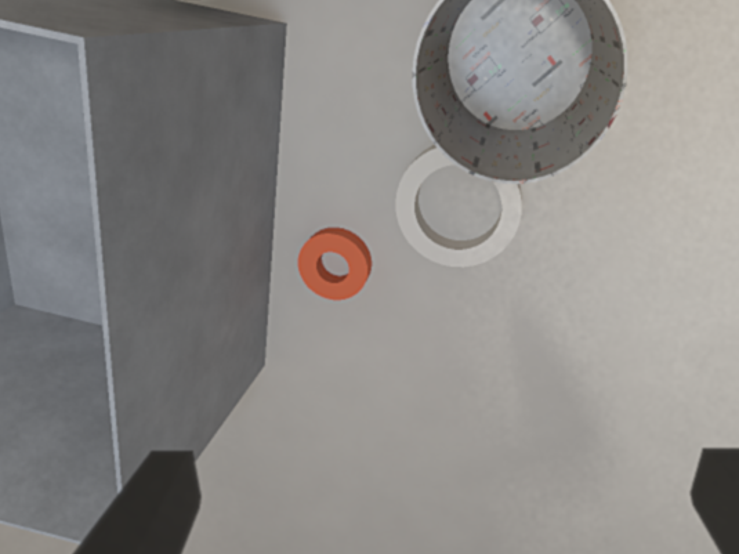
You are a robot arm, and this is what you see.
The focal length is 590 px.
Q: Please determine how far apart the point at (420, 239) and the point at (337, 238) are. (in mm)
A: 79 mm.
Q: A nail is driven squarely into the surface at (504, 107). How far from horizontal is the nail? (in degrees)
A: 90°.
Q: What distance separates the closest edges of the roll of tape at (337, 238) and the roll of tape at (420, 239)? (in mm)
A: 46 mm.
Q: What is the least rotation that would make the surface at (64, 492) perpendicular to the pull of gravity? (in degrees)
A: 90°.
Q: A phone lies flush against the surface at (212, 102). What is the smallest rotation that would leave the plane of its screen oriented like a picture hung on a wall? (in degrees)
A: 0°.
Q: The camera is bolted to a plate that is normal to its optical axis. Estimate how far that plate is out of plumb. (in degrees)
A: 62°.
